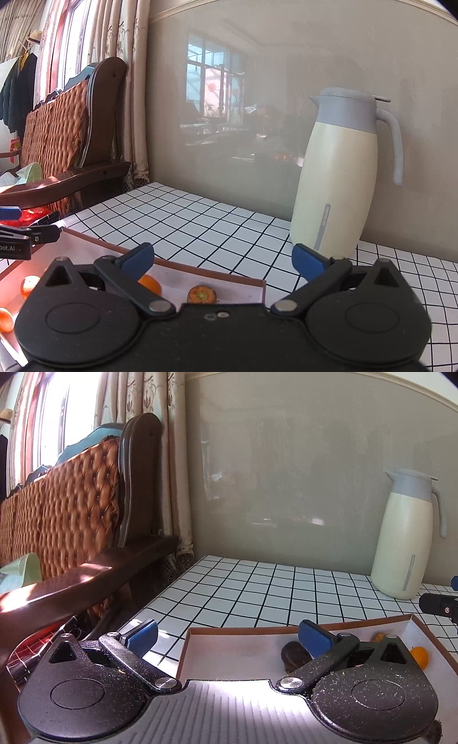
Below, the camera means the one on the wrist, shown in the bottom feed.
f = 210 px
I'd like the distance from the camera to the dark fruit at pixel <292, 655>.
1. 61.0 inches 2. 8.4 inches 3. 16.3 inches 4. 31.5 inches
2
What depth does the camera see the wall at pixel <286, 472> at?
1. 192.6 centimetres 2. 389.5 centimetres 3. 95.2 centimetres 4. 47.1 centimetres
4
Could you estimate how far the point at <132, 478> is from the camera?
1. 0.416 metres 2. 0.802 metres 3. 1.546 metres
1
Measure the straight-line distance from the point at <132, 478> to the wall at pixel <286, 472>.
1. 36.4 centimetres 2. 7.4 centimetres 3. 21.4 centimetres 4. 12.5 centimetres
1
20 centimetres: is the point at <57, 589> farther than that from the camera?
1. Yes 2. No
1
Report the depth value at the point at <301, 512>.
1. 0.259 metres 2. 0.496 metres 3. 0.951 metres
2
